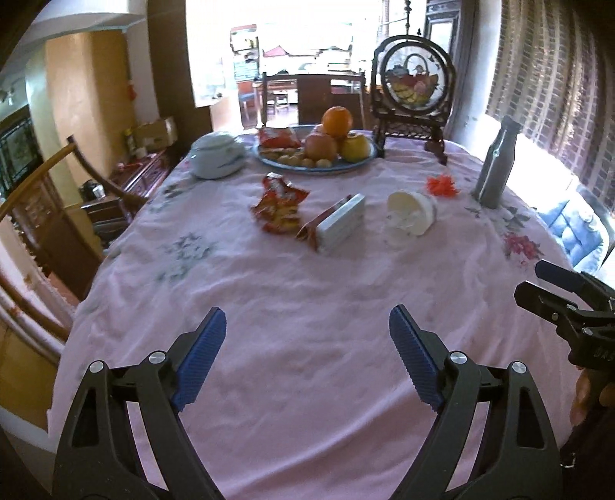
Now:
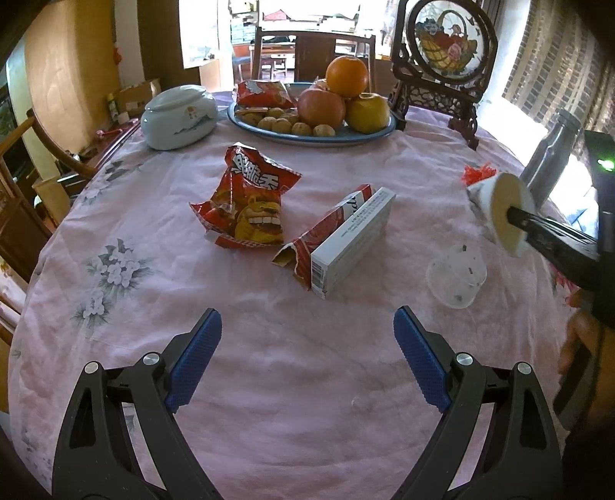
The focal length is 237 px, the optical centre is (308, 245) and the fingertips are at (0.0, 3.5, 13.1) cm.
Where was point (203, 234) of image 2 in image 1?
[252, 226]
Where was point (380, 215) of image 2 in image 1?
[356, 209]
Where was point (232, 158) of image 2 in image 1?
[268, 182]
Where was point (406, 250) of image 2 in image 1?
[381, 237]
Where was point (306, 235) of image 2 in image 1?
[314, 220]
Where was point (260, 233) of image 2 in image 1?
[287, 223]
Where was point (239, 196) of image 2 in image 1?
[275, 203]
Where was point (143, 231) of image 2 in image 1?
[207, 227]
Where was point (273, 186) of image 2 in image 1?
[293, 198]
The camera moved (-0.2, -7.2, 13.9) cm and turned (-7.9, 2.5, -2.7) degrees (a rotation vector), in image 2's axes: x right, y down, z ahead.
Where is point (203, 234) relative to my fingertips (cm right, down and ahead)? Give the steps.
Same point in image 1: (252, 226)
Lens distortion: small
Without the rotation = (252, 226) rotated by (7.9, -2.5, 2.7) degrees = (241, 189)
Disparity in y = 189 - 234 = -45 px
Pixels from centre = 189 - 245 = -56 px
Depth = (focal length * move down - pixels from centre * move ahead) / disparity = (237 * (-7.2) - (-56) * 13.9) / (-45) = (-1706.4 - (-778.4)) / (-45) = -928 / (-45) = 20.6 cm
Right of the camera: about -9.9 cm
Down from the camera: about -1.1 cm
Offset = (right, down, depth) - fingertips = (-9.9, -1.1, 20.6) - (0.0, 3.5, 13.1) = (-9.9, -4.6, 7.5) cm
Between the fingers? no
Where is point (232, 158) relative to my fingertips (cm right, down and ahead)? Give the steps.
Same point in image 1: (268, 182)
Lens distortion: too large to triangulate
Depth by eye: about 19.4 cm
Right of the camera: about -6.8 cm
Down from the camera: about -7.8 cm
Offset = (right, down, depth) - fingertips = (-6.8, -7.8, 19.4) - (0.0, 3.5, 13.1) = (-6.8, -11.3, 6.3) cm
Between the fingers? no
